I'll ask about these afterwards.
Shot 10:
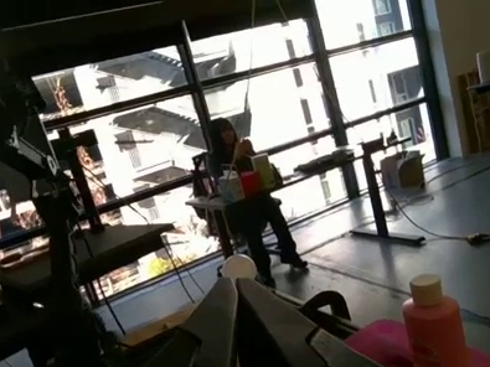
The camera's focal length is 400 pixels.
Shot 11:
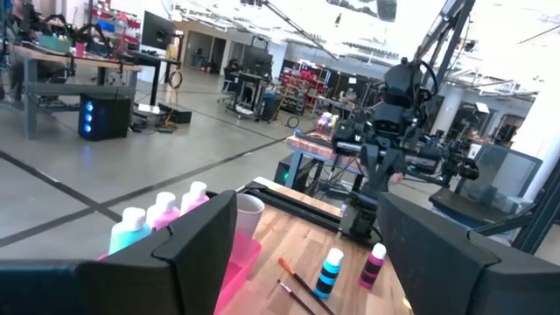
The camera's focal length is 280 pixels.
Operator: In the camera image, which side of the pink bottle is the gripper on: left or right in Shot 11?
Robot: right
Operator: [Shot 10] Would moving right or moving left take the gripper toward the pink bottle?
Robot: right
